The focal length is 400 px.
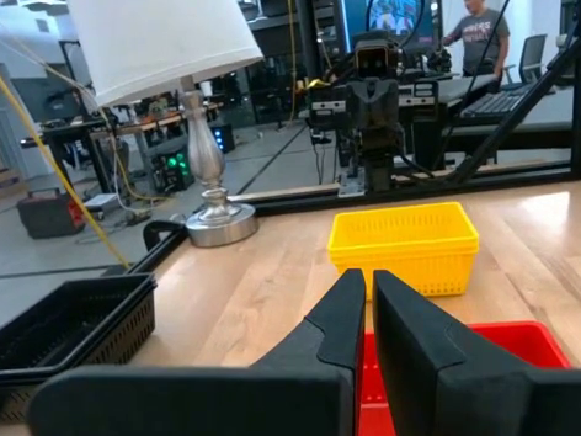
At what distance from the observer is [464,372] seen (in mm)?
54

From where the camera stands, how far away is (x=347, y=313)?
0.077 meters

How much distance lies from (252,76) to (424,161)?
423.2 cm

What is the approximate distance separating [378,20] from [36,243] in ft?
13.370

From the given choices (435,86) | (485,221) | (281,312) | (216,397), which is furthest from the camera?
(485,221)

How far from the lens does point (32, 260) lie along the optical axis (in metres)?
3.539

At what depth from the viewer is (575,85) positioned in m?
0.632

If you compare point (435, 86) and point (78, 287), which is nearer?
point (78, 287)

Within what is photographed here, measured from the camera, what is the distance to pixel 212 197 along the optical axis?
708 millimetres

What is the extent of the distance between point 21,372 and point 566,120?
1.012 m

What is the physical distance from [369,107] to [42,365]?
0.459m

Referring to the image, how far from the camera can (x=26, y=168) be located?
19.165 feet

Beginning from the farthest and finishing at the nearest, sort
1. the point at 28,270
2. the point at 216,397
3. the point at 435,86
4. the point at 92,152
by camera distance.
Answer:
the point at 92,152, the point at 28,270, the point at 435,86, the point at 216,397

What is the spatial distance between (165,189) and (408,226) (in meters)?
4.835

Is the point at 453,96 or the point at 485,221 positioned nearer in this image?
the point at 485,221

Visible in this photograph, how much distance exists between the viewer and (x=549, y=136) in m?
0.847

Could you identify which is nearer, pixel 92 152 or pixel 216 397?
pixel 216 397

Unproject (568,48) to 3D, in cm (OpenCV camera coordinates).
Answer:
(45.4, -27.8, 61.1)

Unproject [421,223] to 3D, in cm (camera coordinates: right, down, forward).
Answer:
(16.7, 0.7, 49.5)

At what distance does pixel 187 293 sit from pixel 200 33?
345mm

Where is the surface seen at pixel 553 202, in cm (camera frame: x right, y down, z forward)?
(41.6, -2.5, 59.3)

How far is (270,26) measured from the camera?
481.1 centimetres

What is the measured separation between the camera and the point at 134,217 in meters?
4.205
